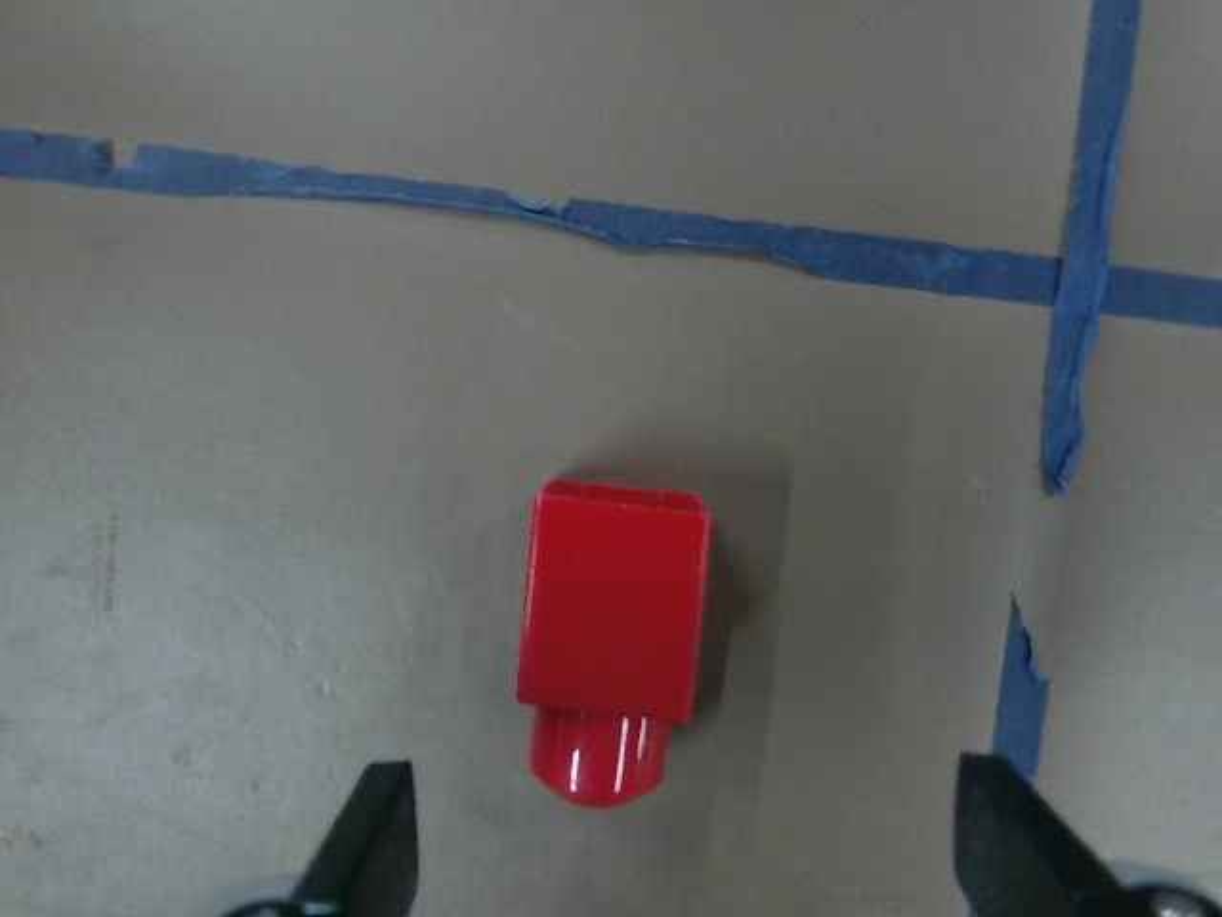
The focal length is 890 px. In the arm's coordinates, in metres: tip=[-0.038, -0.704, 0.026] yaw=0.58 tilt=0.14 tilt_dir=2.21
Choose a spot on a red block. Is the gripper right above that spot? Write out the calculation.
Red block: pixel (608, 658)
Where the gripper would land: (677, 764)
Error right in the image ~ -0.012 m
Error up in the image ~ 0.023 m
Image right, in the arm's axes = (cos(yaw), sin(yaw)) = (cos(0.58), sin(0.58)) = (0.836, 0.548)
Image up, in the arm's axes = (-sin(yaw), cos(yaw)) = (-0.548, 0.836)
Move = error right * image right + error up * image up = -0.012 * (0.836, 0.548) + 0.023 * (-0.548, 0.836) = (-0.023, 0.013) m
New position = tip + move = (-0.038, -0.704) + (-0.023, 0.013) = (-0.061, -0.691) m
Length of the move = sqrt((-0.023)**2 + 0.013**2) = 0.026 m
Lined up (within 0.02 m)? 0.026 >= 0.02, so no
